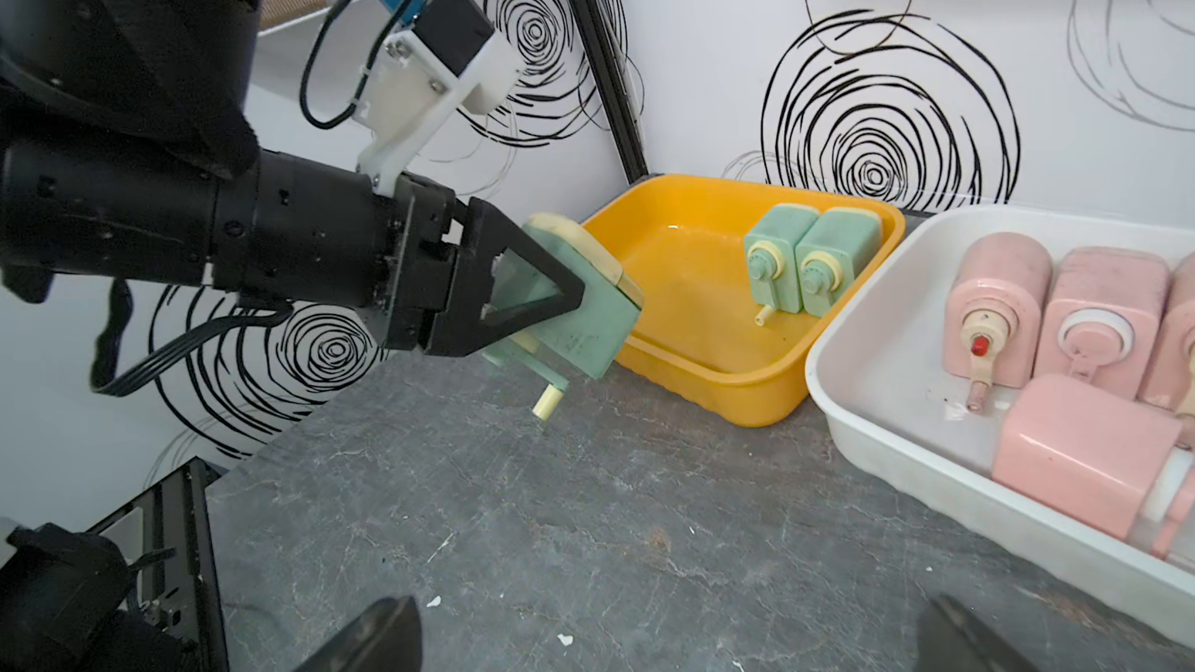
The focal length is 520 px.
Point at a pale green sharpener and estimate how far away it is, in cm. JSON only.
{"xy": [838, 247], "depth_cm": 42.7}
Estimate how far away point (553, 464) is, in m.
0.452
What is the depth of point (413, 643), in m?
0.094
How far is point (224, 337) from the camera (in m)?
0.614
